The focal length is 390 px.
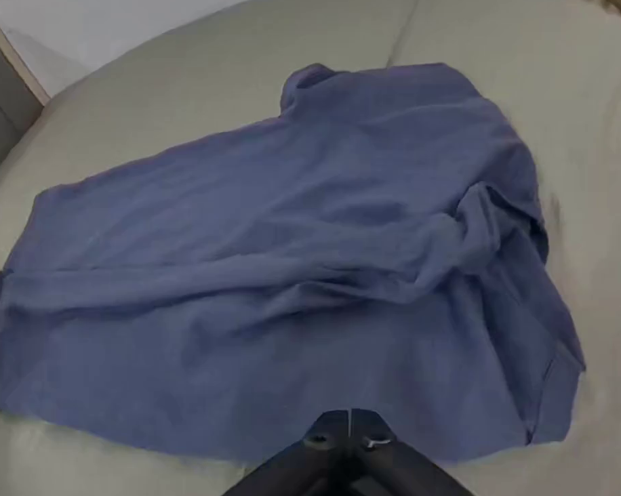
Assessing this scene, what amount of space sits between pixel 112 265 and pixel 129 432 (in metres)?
0.160

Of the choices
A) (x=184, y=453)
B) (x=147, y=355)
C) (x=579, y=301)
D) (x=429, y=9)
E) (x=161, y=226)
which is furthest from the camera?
(x=429, y=9)

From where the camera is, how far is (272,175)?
0.337 meters

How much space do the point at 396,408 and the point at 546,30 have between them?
1.539 ft

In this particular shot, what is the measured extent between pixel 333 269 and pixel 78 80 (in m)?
1.229

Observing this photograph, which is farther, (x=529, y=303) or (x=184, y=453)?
(x=184, y=453)

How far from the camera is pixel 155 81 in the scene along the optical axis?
2.116 ft

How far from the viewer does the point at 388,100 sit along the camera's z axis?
333mm

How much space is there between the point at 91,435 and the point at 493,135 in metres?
0.397

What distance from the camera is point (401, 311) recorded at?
0.216m

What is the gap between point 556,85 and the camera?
0.305 m

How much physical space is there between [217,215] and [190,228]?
0.087ft

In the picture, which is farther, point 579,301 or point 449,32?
point 449,32

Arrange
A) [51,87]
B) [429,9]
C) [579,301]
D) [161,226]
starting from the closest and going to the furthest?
[579,301]
[161,226]
[429,9]
[51,87]

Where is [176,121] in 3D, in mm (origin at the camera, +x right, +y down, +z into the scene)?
(-186, -173, 495)

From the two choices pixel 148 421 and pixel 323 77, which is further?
pixel 323 77

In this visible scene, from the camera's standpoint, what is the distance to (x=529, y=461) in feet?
0.511

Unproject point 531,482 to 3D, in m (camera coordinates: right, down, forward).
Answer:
(0.109, 0.120, 0.149)

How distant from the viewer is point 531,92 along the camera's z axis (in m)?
0.308

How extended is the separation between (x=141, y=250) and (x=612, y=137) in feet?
1.405

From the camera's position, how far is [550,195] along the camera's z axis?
0.788ft

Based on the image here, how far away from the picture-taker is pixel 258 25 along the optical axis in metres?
0.642

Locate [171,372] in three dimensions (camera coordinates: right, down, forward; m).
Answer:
(-0.097, 0.085, 0.247)
